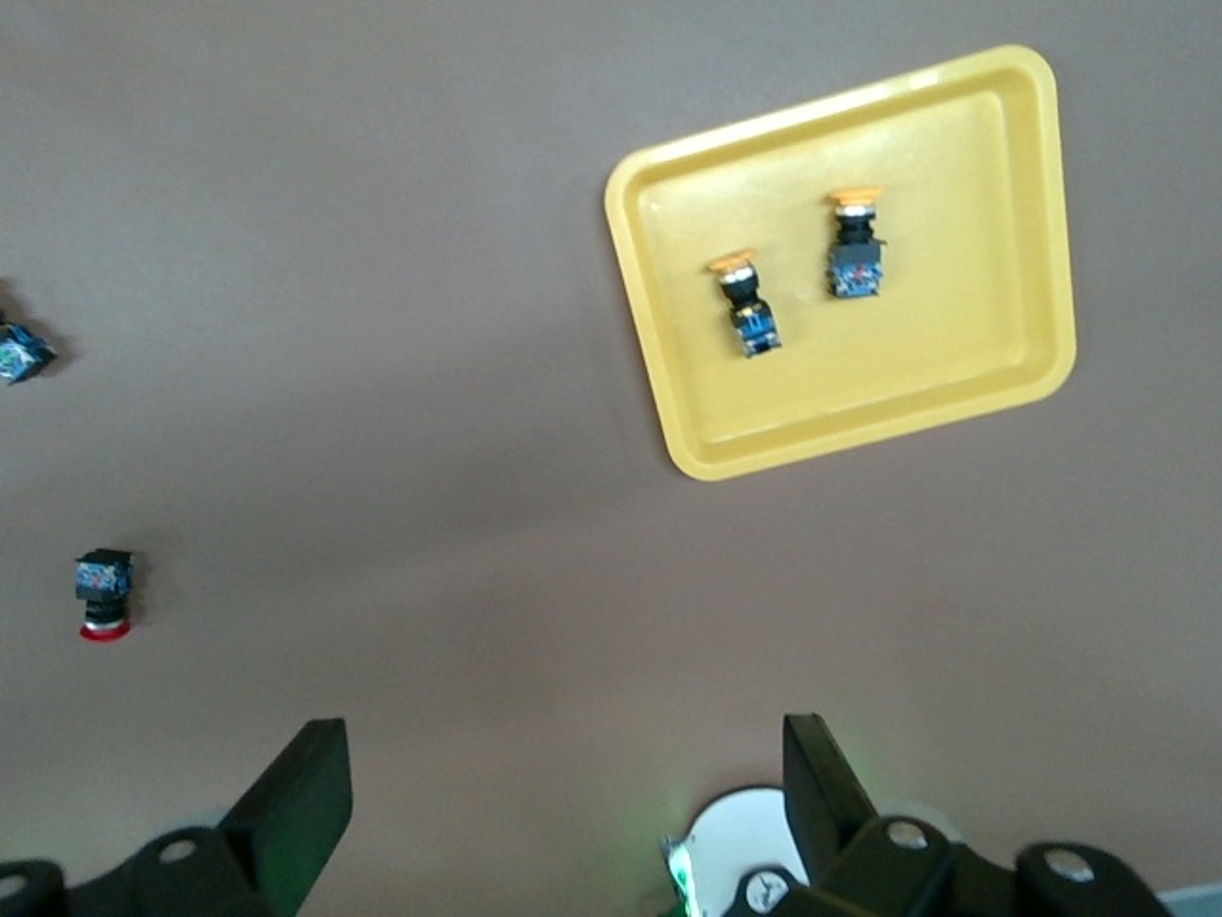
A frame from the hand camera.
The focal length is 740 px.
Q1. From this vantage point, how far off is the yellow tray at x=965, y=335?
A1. 60.5 cm

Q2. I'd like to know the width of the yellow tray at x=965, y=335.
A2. 33.5 cm

